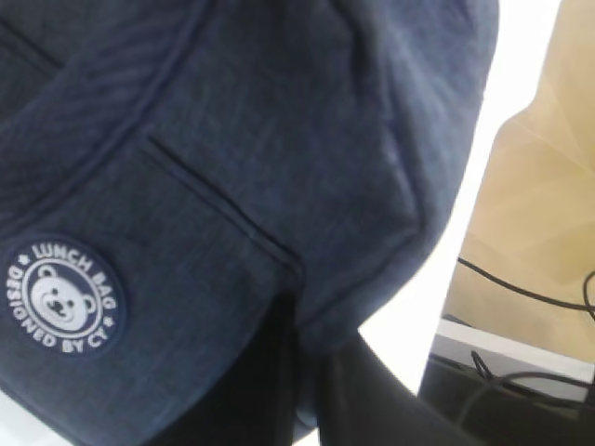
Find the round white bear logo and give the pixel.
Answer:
(64, 295)

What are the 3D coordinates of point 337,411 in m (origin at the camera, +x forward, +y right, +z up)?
(0.070, 0.006, -0.031)

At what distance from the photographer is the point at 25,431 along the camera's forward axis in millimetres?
219

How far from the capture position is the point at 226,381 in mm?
80

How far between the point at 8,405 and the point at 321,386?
0.208 meters

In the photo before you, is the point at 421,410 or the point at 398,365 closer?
the point at 421,410

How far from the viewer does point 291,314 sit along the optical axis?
104 millimetres

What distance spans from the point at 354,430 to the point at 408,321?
0.257 metres

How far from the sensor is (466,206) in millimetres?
360

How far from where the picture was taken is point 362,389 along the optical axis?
76 millimetres

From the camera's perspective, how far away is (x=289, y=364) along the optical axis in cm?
8.6

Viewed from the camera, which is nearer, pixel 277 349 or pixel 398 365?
pixel 277 349

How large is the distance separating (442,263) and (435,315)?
0.039 metres

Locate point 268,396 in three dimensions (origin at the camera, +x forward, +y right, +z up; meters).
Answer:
(0.074, -0.005, -0.030)

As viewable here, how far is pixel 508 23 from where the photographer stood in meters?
0.416

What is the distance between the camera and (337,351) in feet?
0.290

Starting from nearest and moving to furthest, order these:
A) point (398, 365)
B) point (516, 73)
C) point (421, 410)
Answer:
point (421, 410) → point (398, 365) → point (516, 73)

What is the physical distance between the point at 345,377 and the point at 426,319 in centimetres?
25.1
